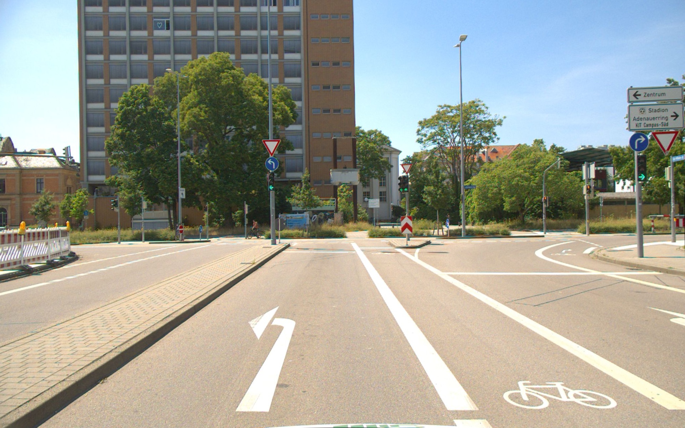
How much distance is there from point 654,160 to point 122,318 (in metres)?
60.4

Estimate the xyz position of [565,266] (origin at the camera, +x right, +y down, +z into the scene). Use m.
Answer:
(6.56, 1.60, 17.39)

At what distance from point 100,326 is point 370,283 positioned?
665 centimetres

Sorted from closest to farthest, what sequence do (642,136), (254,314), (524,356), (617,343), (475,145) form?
(524,356) → (617,343) → (254,314) → (642,136) → (475,145)

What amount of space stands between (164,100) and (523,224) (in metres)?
44.7

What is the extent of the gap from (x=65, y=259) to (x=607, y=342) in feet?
63.5

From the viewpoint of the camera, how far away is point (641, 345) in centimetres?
685

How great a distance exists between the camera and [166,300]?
931 centimetres

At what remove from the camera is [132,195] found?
2291 inches

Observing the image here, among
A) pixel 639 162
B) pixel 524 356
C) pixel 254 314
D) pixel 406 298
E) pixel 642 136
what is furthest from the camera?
pixel 639 162

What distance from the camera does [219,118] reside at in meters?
64.3

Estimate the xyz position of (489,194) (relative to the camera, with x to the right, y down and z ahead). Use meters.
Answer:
(14.05, -1.51, 57.19)

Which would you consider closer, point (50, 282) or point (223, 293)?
point (223, 293)

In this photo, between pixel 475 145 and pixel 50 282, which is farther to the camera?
pixel 475 145

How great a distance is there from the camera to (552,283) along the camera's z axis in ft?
42.7

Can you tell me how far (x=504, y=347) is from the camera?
663 centimetres

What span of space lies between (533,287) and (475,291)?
5.45 feet

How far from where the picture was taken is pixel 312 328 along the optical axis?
7827 millimetres

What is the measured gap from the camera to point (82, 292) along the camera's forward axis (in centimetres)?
1181

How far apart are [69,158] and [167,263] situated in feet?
77.6

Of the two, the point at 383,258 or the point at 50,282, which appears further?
the point at 383,258

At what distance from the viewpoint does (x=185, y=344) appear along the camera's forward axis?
22.2ft

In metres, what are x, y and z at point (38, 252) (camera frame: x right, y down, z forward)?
(-9.64, 1.24, 17.95)
